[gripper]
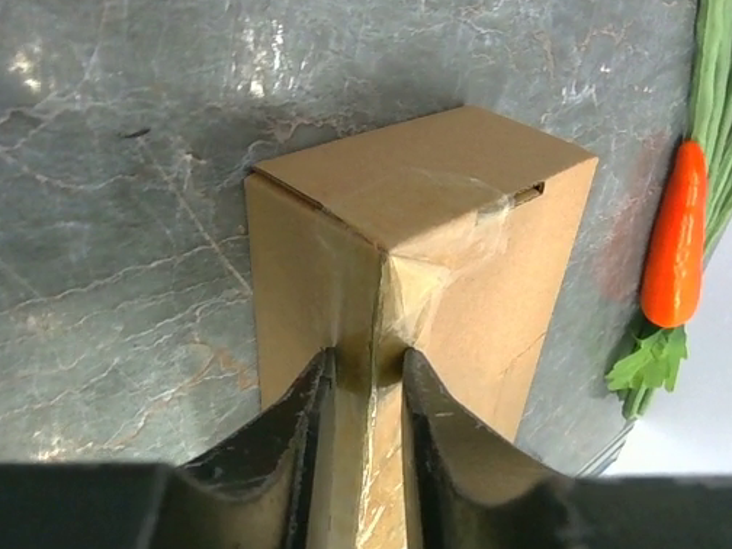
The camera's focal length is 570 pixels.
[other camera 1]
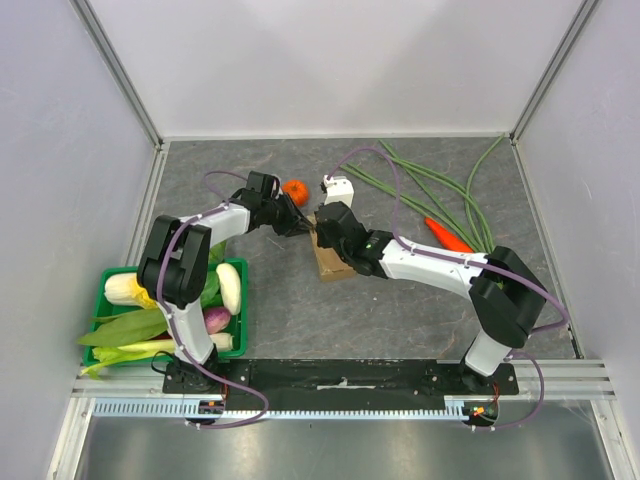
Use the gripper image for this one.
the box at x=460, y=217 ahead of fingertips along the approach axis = 1.6 centimetres
